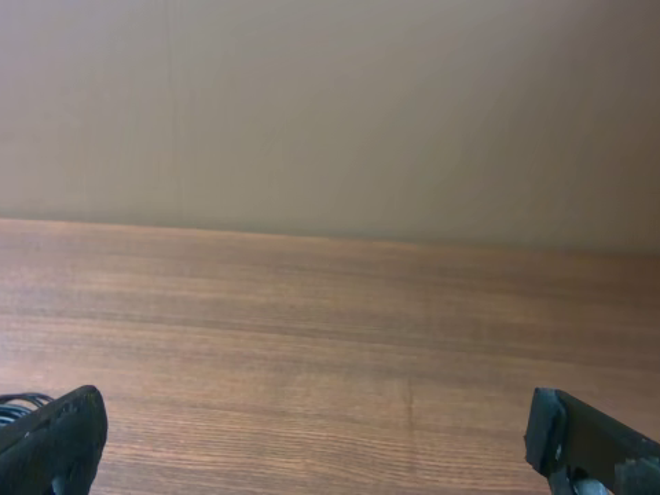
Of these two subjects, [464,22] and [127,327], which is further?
[464,22]

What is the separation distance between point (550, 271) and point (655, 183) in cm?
19.9

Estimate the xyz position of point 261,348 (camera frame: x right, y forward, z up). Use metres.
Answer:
(-0.062, 0.404, -0.092)

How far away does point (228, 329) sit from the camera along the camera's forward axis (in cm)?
42.7

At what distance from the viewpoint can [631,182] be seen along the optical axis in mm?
606

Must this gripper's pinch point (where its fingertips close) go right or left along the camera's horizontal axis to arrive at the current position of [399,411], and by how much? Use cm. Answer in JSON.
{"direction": "right", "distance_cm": 5.5}

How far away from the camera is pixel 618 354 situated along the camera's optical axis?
0.42 meters

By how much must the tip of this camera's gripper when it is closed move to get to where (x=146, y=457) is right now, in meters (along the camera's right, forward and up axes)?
(-0.121, 0.199, -0.105)

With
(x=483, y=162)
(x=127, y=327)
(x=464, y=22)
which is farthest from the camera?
(x=483, y=162)

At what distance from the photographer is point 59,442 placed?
0.254 feet

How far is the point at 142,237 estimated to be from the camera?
0.60m

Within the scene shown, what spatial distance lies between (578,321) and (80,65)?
66.0 centimetres

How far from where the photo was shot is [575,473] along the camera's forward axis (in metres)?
0.08

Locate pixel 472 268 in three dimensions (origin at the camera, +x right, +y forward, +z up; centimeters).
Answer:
(18.1, 56.9, -2.7)

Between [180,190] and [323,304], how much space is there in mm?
289

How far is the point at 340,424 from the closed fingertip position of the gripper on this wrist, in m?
0.26

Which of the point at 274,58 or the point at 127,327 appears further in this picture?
the point at 274,58

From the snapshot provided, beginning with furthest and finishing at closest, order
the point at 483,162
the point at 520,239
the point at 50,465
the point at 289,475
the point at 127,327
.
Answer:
the point at 520,239, the point at 483,162, the point at 127,327, the point at 289,475, the point at 50,465

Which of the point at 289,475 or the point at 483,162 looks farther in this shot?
the point at 483,162

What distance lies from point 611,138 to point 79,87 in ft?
2.27

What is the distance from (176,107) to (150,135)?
0.178ft

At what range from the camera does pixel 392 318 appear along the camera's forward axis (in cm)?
45.9

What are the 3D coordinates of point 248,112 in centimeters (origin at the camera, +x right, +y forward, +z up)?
(-10.6, 57.6, 17.6)

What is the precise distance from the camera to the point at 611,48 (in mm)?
534

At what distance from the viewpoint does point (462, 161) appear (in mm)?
599

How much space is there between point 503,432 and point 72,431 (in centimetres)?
32.3

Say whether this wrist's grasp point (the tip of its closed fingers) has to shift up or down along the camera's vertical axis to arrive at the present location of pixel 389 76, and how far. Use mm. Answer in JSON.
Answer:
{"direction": "up", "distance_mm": 248}
